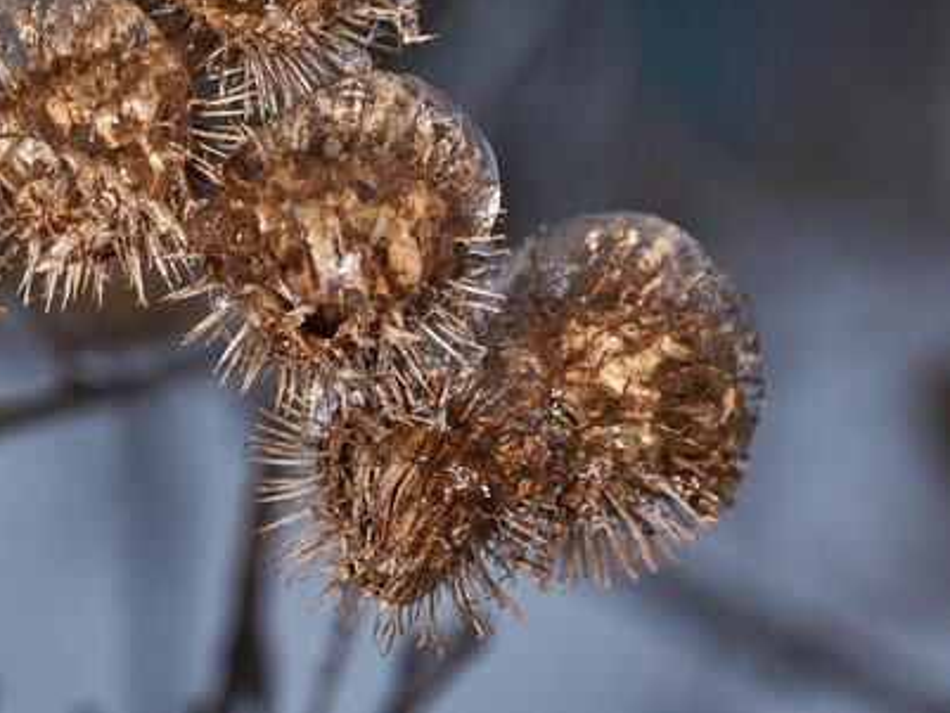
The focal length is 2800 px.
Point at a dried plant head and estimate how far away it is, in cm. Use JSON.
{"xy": [633, 384], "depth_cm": 18.5}
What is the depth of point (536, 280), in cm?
19.1
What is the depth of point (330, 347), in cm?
17.3
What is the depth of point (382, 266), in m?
0.170
